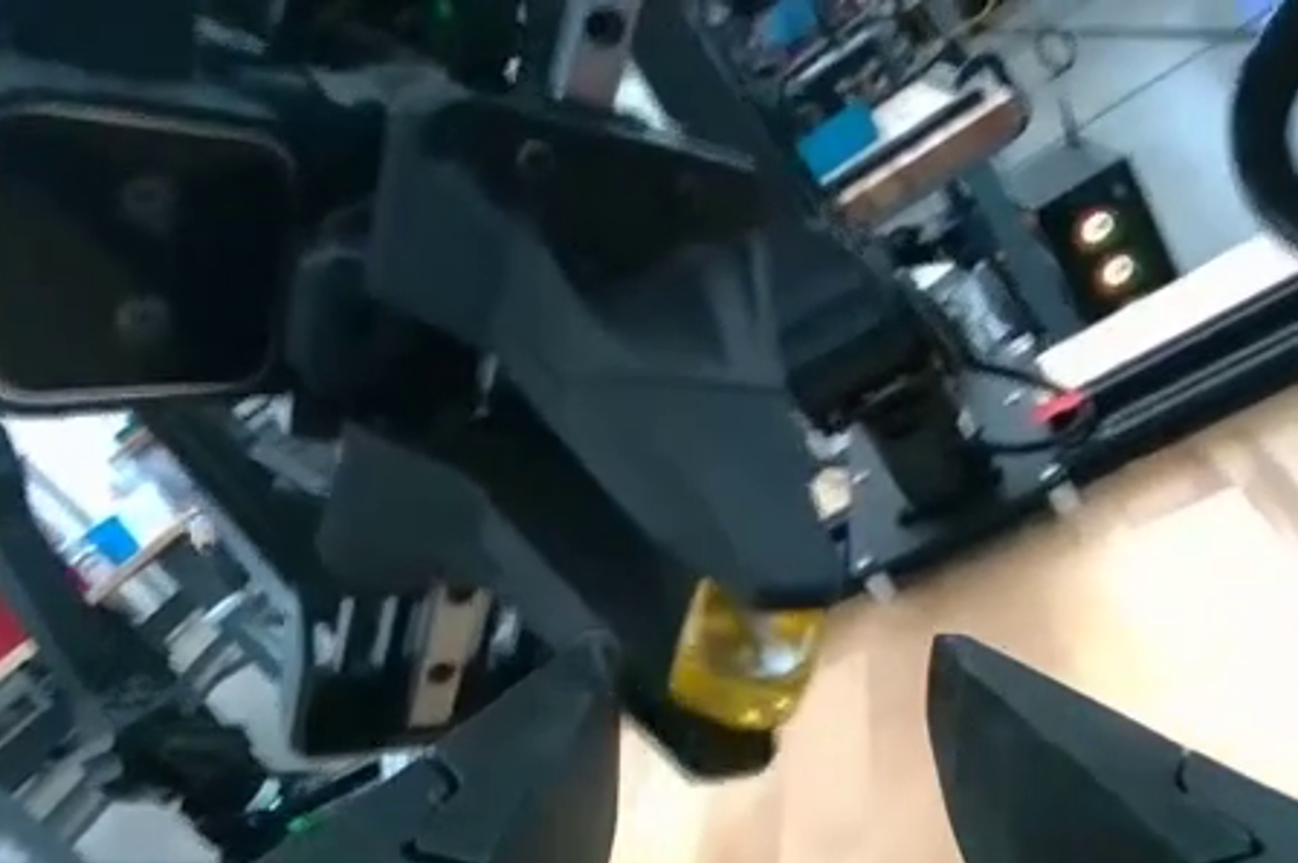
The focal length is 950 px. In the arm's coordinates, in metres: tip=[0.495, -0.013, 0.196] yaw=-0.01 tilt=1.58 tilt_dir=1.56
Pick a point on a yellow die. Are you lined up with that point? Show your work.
Yellow die: at (746, 653)
Where the gripper would land, going straight down: (789, 677)
Error right in the picture ≈ -0.001 m
Error up in the picture ≈ -0.008 m (measured in the arm's xy plane; from this camera angle, the point appears above the landing spot)
Picture right, in the arm's axes = (cos(yaw), sin(yaw)) = (cos(-0.01), sin(-0.01)) = (1.000, -0.010)
Picture up, in the arm's axes = (-sin(yaw), cos(yaw)) = (0.010, 1.000)
Move = error right × picture right + error up × picture up = -0.001 × (1.000, -0.010) + (-0.008) × (0.010, 1.000) = (-0.001, -0.008) m
New position = tip + move = (0.495, -0.013) + (-0.001, -0.008) = (0.494, -0.021) m
Length of the move = √((-0.001)² + (-0.008)²) = 0.008 m
Lined up (within 0.02 m)? 0.008 < 0.02, so yes
